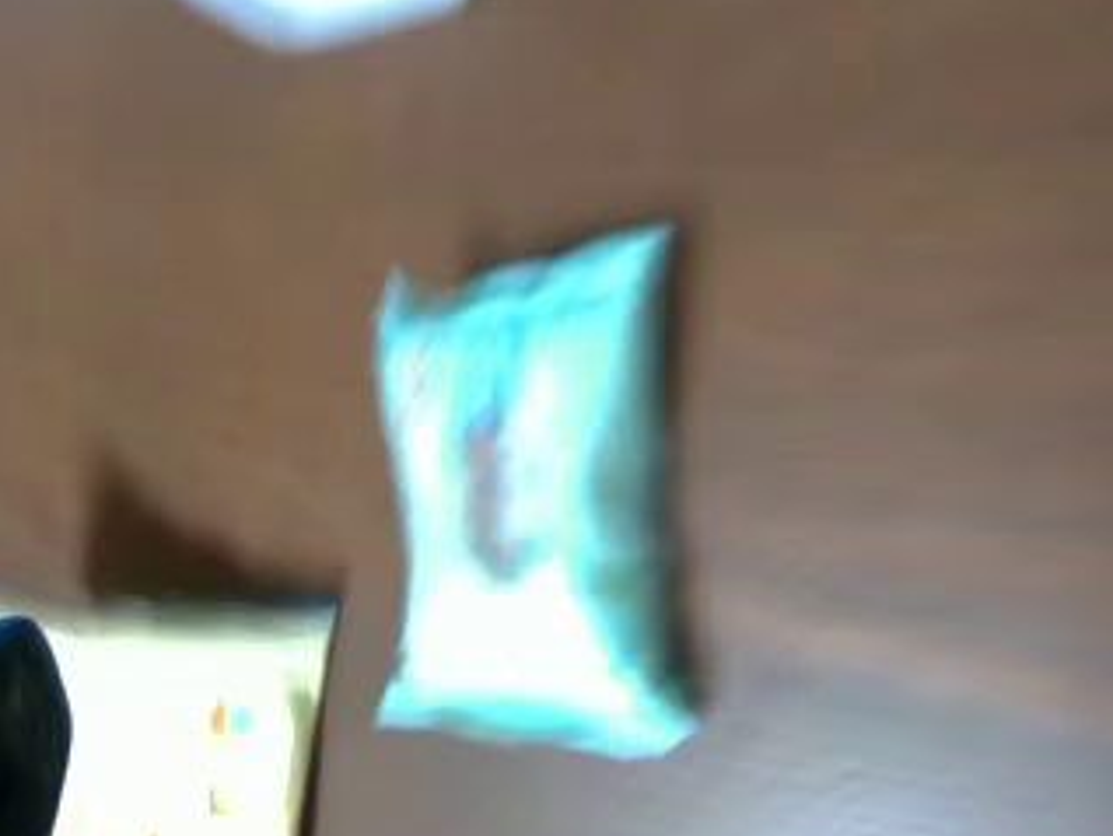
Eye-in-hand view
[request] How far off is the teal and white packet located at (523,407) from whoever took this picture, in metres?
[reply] About 0.295 m from the camera.
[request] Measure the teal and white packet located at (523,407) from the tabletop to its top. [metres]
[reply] It's 0.029 m tall.
